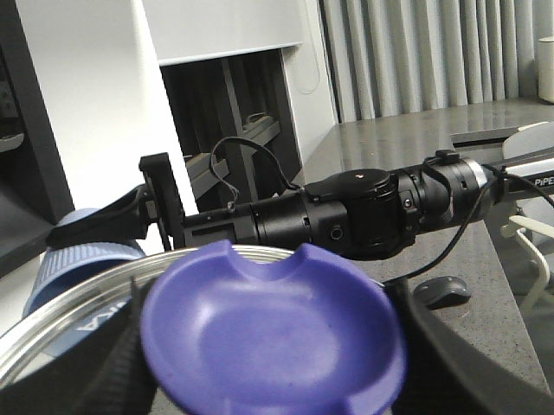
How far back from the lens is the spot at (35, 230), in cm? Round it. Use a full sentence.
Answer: Relative to the camera, the spot at (35, 230) sits at a depth of 48 centimeters.
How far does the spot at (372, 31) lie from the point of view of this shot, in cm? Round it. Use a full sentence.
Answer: The spot at (372, 31) lies at roughly 240 centimeters from the camera.
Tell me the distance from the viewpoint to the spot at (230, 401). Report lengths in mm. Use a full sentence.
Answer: The estimated depth of the spot at (230, 401) from the camera is 91 millimeters.
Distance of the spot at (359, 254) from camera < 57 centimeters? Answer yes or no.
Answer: Yes.
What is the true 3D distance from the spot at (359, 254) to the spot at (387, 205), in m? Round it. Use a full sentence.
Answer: Taking depth into account, the spot at (359, 254) and the spot at (387, 205) are 0.05 meters apart.
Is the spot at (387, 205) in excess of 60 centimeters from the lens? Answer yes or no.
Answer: No.
